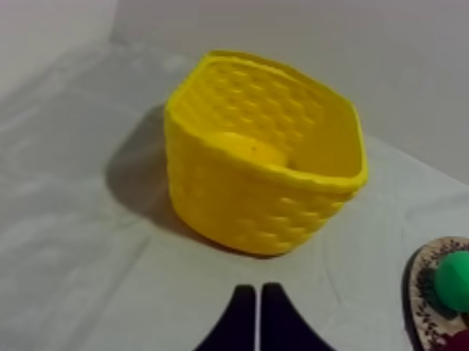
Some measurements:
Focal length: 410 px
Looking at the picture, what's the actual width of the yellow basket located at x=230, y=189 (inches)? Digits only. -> 6.7
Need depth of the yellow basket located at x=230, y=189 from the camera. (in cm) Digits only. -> 32.7
